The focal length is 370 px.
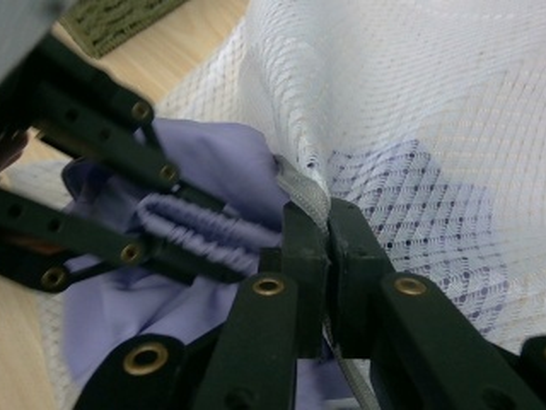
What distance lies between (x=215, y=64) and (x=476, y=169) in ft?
0.56

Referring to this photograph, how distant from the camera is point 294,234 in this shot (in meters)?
0.09

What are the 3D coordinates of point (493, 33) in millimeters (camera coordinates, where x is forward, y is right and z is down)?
(242, 148, -115)

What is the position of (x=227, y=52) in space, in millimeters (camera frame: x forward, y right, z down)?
(239, -29, -98)

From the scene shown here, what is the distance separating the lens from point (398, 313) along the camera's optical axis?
60 mm

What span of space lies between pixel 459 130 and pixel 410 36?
0.08 metres

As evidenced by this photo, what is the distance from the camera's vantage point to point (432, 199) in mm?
197

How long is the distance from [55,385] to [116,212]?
0.12 m

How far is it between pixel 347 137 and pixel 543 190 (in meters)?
0.11

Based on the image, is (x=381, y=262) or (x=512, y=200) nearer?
(x=381, y=262)

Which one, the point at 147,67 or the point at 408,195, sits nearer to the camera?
the point at 408,195

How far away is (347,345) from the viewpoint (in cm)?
7.6

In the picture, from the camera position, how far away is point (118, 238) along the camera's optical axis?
0.13 m

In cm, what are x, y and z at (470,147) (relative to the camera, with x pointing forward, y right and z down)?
(20.8, 11.3, -3.3)

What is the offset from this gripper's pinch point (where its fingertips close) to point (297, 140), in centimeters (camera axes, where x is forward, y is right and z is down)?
(0.4, -0.5, -2.6)

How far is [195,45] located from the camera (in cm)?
27.8

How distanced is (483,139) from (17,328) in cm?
28.7

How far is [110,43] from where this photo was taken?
0.28 metres

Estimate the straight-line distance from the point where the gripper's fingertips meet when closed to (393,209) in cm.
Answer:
9.5

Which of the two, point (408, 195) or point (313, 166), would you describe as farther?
point (408, 195)

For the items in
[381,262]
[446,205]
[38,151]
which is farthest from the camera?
[38,151]

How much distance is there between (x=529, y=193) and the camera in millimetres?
197

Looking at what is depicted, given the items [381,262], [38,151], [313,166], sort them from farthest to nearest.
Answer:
1. [38,151]
2. [313,166]
3. [381,262]

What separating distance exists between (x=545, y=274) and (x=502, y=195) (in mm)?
45

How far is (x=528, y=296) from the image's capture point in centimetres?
17.3

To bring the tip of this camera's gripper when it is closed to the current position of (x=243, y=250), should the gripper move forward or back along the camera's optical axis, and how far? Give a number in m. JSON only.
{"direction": "forward", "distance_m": 0.032}

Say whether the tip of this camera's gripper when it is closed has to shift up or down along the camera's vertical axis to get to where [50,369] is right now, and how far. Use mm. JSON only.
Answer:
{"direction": "down", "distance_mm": 81}
